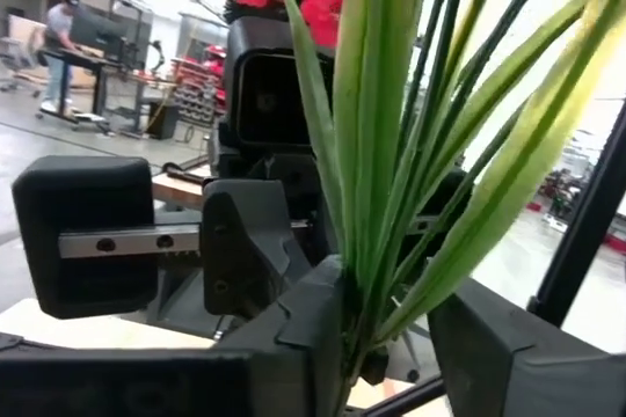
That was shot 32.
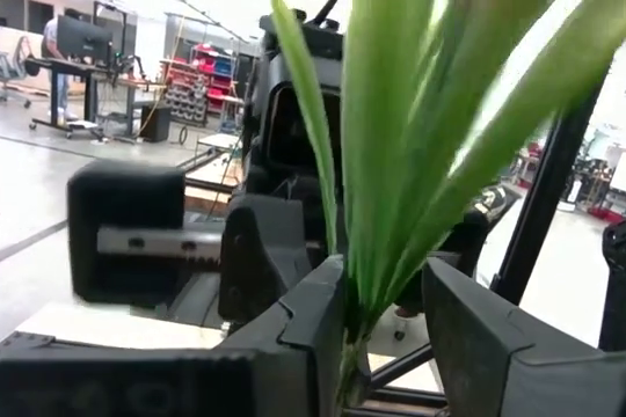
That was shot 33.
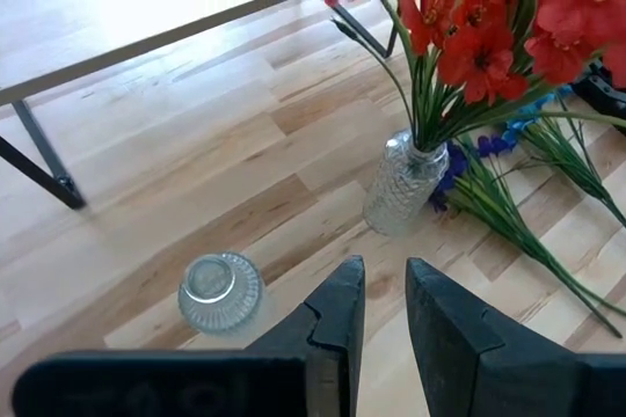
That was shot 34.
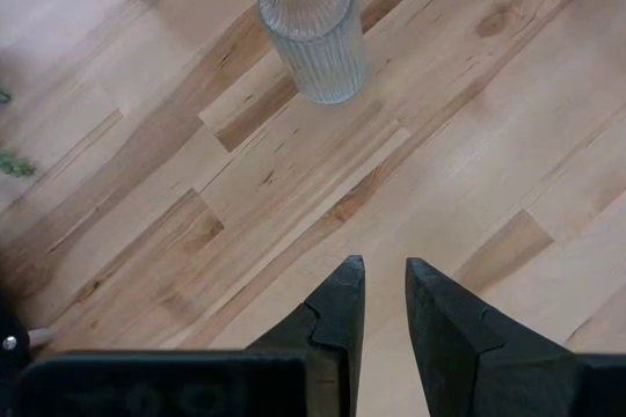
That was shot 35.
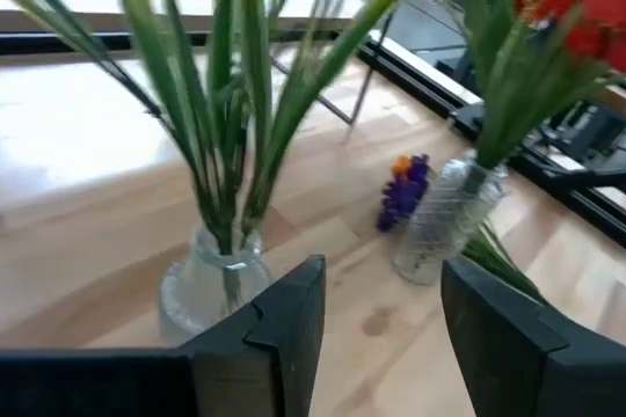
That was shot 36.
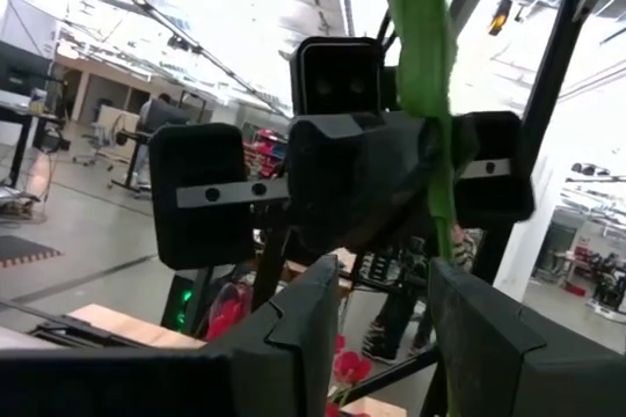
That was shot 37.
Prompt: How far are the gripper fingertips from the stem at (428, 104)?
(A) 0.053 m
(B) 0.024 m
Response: A

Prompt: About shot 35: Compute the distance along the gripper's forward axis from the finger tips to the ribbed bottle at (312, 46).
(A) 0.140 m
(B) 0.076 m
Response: A

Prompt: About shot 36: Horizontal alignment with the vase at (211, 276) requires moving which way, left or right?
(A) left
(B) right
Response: A

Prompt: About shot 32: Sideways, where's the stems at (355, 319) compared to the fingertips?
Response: Left: 0.010 m

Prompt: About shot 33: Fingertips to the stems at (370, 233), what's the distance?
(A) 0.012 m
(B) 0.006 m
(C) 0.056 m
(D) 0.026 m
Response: D

